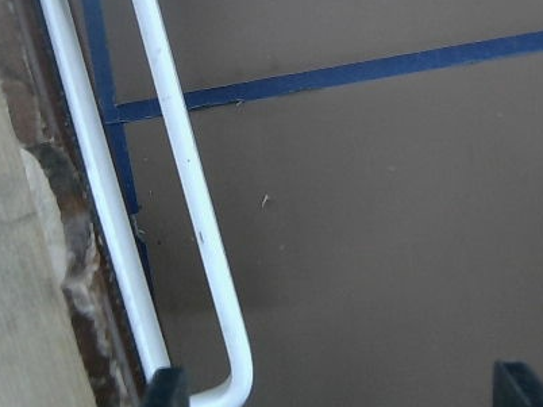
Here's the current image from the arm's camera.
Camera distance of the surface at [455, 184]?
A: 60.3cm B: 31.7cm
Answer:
B
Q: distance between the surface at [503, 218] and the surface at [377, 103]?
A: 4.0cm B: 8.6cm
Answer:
B
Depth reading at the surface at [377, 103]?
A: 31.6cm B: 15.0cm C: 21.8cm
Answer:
A
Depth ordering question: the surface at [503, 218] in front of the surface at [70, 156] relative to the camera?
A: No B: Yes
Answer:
A
